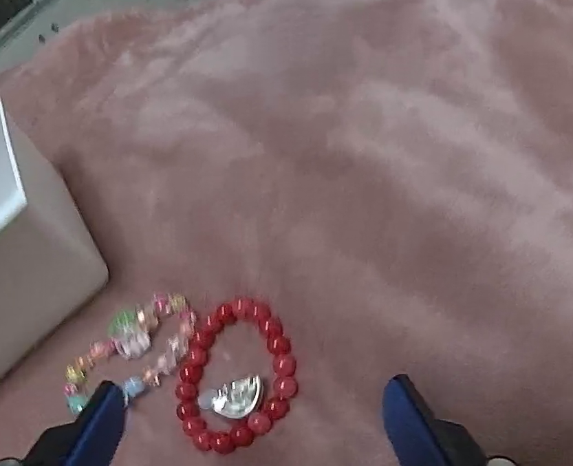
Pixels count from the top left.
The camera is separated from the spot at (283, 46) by 31.7 cm.
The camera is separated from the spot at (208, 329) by 20.2 cm.
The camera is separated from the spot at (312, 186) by 20.9 cm.
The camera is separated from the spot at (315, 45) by 29.4 cm.
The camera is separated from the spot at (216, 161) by 26.2 cm.
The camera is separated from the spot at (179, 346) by 19.9 cm.
